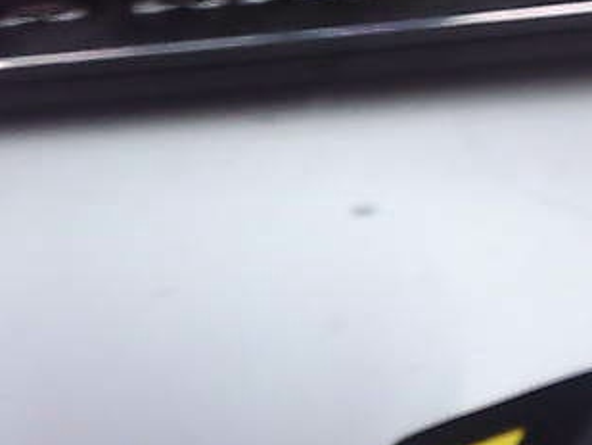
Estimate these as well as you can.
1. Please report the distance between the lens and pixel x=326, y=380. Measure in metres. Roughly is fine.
0.14 metres.
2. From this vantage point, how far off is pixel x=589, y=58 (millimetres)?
179 millimetres.
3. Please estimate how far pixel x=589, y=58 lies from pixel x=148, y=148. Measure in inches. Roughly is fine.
4 inches.
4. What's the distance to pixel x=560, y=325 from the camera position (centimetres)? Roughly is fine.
14 centimetres.
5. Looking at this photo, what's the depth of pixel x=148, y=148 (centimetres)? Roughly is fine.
18 centimetres.
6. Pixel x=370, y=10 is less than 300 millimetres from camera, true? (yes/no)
Yes.
